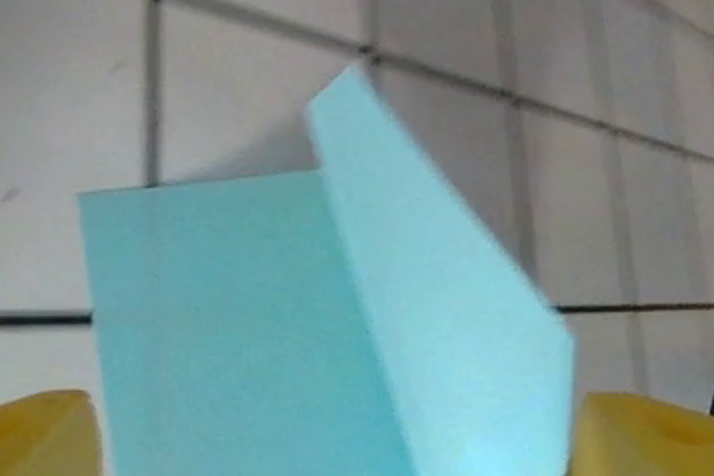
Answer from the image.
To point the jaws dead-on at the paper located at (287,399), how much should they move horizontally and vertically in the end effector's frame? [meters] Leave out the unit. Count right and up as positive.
[-0.013, -0.108]
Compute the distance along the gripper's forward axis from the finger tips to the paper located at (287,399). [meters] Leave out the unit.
0.115
